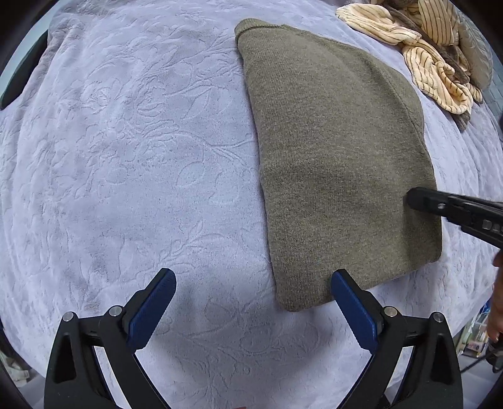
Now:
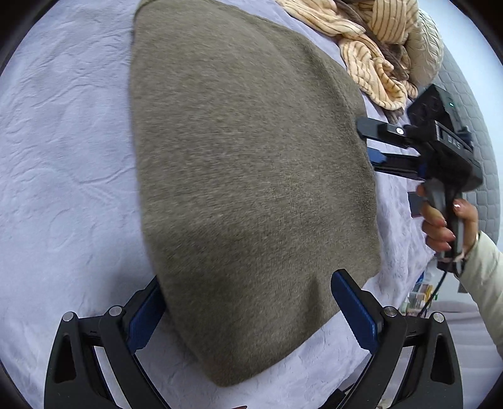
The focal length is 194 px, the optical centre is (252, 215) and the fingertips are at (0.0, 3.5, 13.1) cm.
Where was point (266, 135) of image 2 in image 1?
[340, 120]
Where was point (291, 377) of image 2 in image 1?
[348, 348]
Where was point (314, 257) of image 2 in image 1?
[382, 218]
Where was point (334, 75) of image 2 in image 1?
[390, 80]
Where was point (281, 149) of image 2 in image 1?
[352, 130]
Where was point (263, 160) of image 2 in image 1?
[339, 134]
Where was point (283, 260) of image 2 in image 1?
[355, 207]
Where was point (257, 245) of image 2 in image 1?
[336, 185]
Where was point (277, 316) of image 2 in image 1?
[347, 252]
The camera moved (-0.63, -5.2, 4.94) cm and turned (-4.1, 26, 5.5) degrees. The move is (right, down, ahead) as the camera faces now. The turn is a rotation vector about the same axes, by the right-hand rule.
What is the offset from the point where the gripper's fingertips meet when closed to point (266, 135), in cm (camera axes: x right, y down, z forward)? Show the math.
Same point in image 1: (340, 120)
Lens distortion: too large to triangulate
Depth: about 11.6 cm
Right of the camera: about 0.9 cm
Down from the camera: about -5.1 cm
From the fingertips = (right, down, depth) - fingertips = (0.9, -5.1, 11.6) - (0.0, 3.5, 13.1) = (0.9, -8.6, -1.5) cm
Between the fingers? no
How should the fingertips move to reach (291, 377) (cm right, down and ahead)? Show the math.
Same point in image 1: (348, 348)
Lens distortion: too large to triangulate
Depth: about 16.3 cm
Right of the camera: about 4.5 cm
Down from the camera: about 18.6 cm
From the fingertips = (right, down, depth) - fingertips = (4.5, 18.6, 16.3) - (0.0, 3.5, 13.1) = (4.5, 15.1, 3.2) cm
Between the fingers? no
